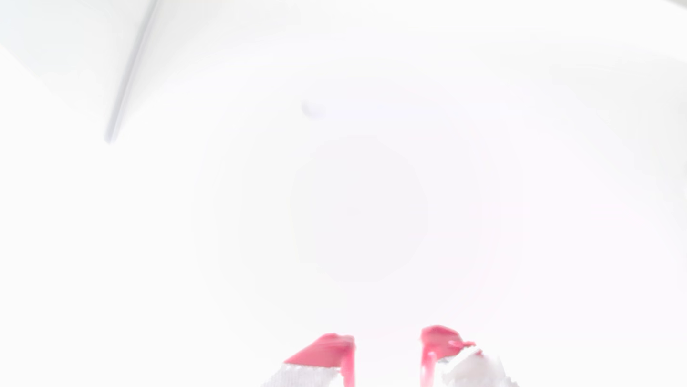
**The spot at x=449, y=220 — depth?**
The z-distance from the camera to the spot at x=449, y=220 is 25 centimeters.

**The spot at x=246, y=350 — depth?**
The z-distance from the camera to the spot at x=246, y=350 is 25 centimeters.

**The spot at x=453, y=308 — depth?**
The z-distance from the camera to the spot at x=453, y=308 is 25 centimeters.

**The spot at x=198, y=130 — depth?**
The z-distance from the camera to the spot at x=198, y=130 is 26 centimeters.

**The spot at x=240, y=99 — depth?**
The z-distance from the camera to the spot at x=240, y=99 is 26 centimeters.

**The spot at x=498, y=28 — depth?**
The z-distance from the camera to the spot at x=498, y=28 is 26 centimeters.

